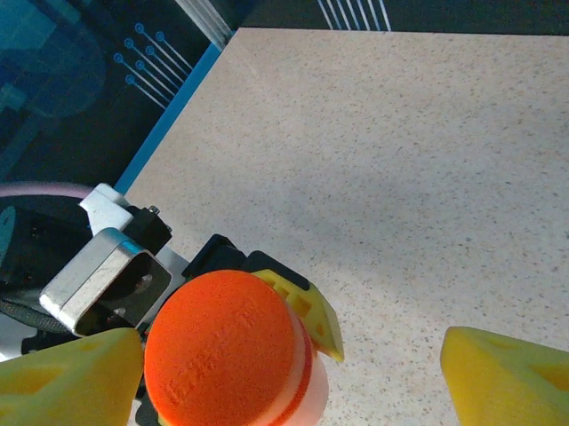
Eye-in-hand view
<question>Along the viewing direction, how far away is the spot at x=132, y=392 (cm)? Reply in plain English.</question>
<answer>The spot at x=132, y=392 sits about 9 centimetres away.</answer>
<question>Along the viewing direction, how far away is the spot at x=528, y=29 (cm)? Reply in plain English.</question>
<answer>The spot at x=528, y=29 sits about 39 centimetres away.</answer>
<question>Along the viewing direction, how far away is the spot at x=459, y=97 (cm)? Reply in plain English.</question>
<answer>The spot at x=459, y=97 sits about 41 centimetres away.</answer>
